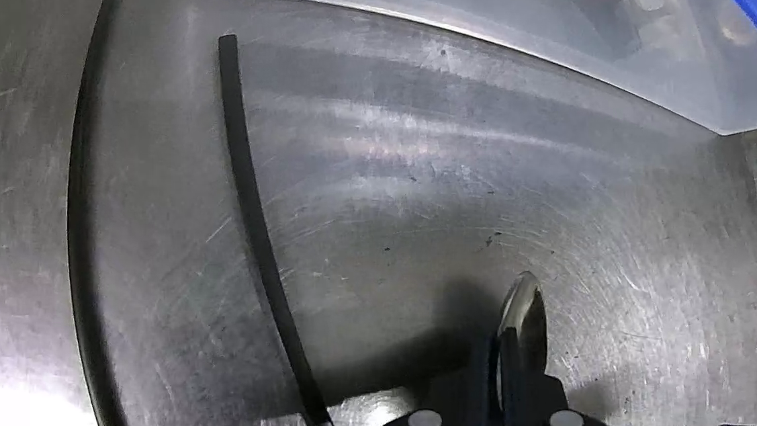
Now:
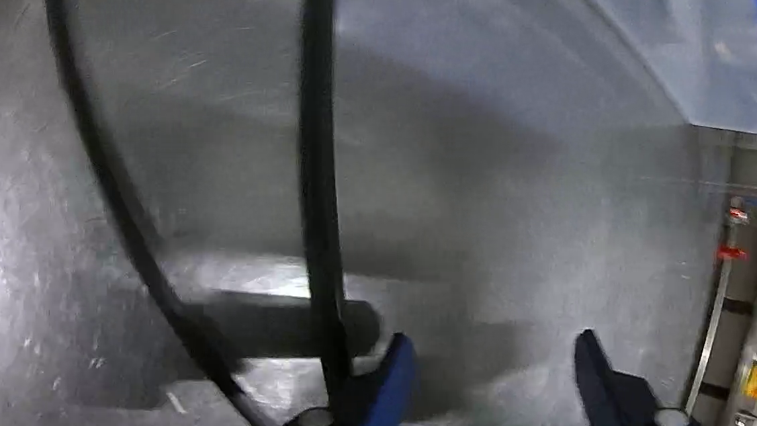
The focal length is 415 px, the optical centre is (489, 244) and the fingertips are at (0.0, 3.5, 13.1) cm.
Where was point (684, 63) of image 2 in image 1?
[686, 76]
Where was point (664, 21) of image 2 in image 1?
[636, 43]
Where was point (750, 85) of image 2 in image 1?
out of view
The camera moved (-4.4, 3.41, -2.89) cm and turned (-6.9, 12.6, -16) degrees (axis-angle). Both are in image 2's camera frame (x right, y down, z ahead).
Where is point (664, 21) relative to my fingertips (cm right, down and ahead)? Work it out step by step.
Match in image 1: (636, 43)
Lens distortion: too large to triangulate
Estimated depth ≈ 21.3 cm
Right of the camera ≈ 10.8 cm
Down from the camera ≈ -13.8 cm
From the fingertips = (right, down, depth) - fingertips = (10.8, -13.8, 21.3) - (0.0, 3.5, 13.1) = (10.8, -17.3, 8.2) cm
Would the fingertips close on that exact spot? no
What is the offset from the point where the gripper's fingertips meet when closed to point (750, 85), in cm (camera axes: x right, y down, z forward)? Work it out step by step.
Match in image 1: out of view, so can't triangulate
Estimated depth ≈ 24.3 cm
Right of the camera ≈ 19.0 cm
Down from the camera ≈ -11.5 cm
From the fingertips = (right, down, depth) - fingertips = (19.0, -11.5, 24.3) - (0.0, 3.5, 13.1) = (19.0, -15.0, 11.2) cm
Would the fingertips close on that exact spot? no
